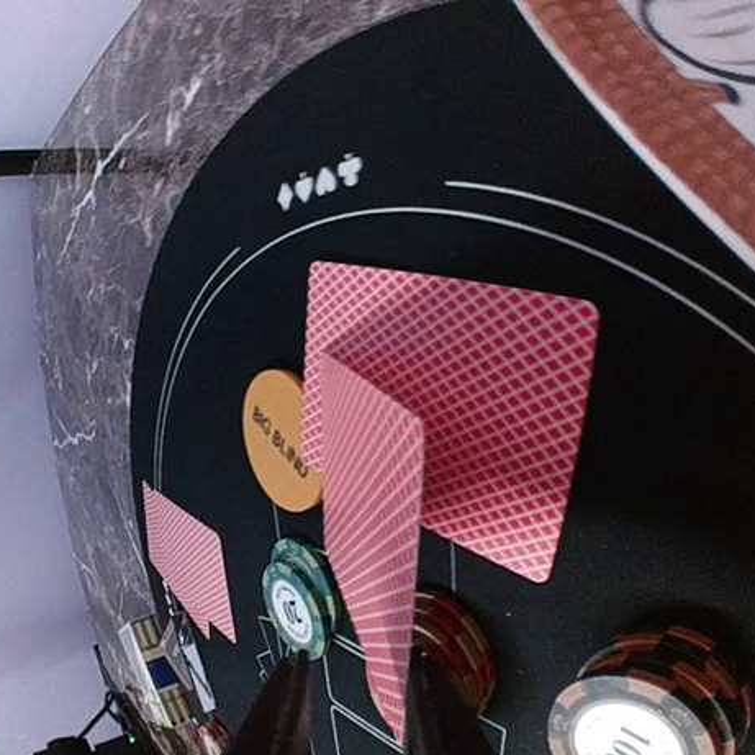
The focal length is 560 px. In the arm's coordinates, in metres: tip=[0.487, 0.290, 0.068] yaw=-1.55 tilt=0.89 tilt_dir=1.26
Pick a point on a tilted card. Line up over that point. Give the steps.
Tilted card: pixel (372, 524)
Spot straight below the gripper: (513, 588)
Error right in the image ≈ -0.039 m
Error up in the image ≈ 0.008 m
Image right, in the arm's axes = (cos(yaw), sin(yaw)) = (cos(-1.55), sin(-1.55)) = (0.021, -1.000)
Image up, in the arm's axes = (-sin(yaw), cos(yaw)) = (1.000, 0.021)
Move = error right · image right + error up · image up = -0.039 · (0.021, -1.000) + 0.008 · (1.000, 0.021) = (0.007, 0.039) m
Target = tip + move = (0.487, 0.290) + (0.007, 0.039) = (0.494, 0.329) m
Length of the move = √(0.007² + 0.039²) = 0.040 m
Already lined up (within 0.02 m)? 0.040 ≥ 0.02, so no
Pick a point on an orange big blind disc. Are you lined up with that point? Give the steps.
Orange big blind disc: pixel (277, 439)
Spot straight below the gripper: (513, 588)
Error right in the image ≈ -0.095 m
Error up in the image ≈ 0.018 m
Image right, in the arm's axes = (cos(yaw), sin(yaw)) = (cos(-1.55), sin(-1.55)) = (0.021, -1.000)
Image up, in the arm's axes = (-sin(yaw), cos(yaw)) = (1.000, 0.021)
Move = error right · image right + error up · image up = -0.095 · (0.021, -1.000) + 0.018 · (1.000, 0.021) = (0.016, 0.095) m
Target = tip + move = (0.487, 0.290) + (0.016, 0.095) = (0.503, 0.385) m
Length of the move = √(0.016² + 0.095²) = 0.096 m
Lined up (within 0.02 m)? 0.096 ≥ 0.02, so no
